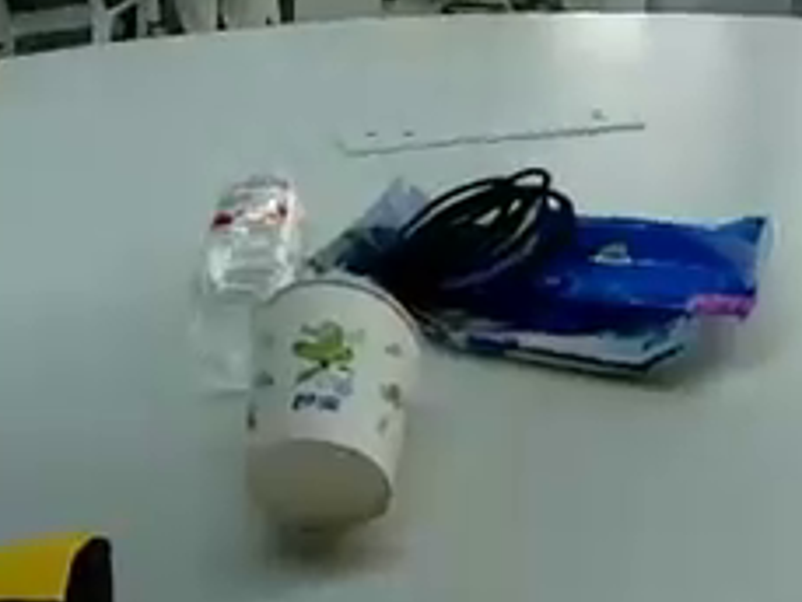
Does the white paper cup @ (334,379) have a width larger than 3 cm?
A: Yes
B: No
A
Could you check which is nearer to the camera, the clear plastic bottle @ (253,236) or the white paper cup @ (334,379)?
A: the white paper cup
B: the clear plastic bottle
A
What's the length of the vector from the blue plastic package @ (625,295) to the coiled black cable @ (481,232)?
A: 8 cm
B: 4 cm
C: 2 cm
A
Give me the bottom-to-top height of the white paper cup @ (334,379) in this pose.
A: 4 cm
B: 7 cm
B
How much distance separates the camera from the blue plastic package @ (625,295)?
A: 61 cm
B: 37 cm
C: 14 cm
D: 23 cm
B
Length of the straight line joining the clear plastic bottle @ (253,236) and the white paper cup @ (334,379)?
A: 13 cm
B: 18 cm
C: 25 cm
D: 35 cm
A
